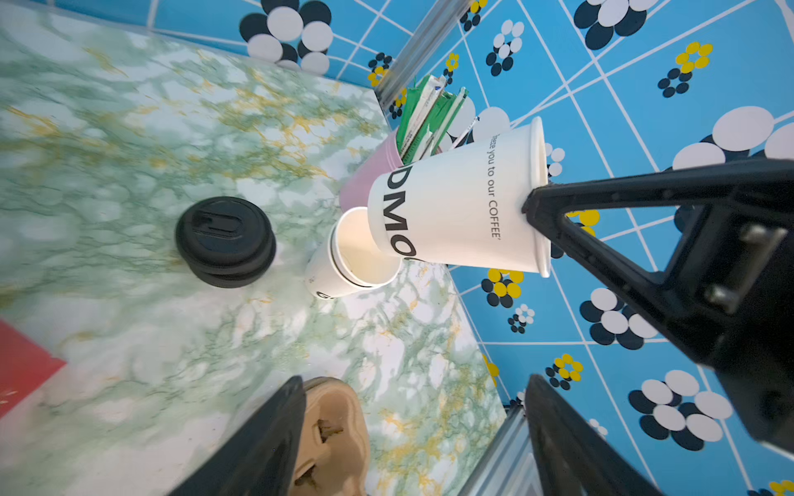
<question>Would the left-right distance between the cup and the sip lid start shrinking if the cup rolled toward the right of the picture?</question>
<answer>no</answer>
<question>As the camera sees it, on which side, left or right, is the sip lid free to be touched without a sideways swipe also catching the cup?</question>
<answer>left</answer>
